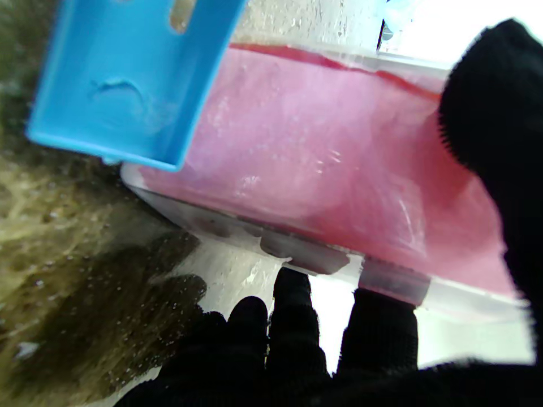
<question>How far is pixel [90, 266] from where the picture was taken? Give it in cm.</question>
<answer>8.7</answer>
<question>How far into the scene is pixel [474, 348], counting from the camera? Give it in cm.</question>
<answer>48.1</answer>
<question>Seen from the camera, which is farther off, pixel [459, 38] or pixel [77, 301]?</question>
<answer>pixel [459, 38]</answer>
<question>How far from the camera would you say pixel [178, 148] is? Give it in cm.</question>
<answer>7.9</answer>
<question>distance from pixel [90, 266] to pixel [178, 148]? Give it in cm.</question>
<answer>4.0</answer>
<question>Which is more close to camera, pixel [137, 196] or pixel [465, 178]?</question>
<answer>pixel [465, 178]</answer>
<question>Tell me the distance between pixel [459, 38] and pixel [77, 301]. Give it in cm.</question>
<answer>114.4</answer>
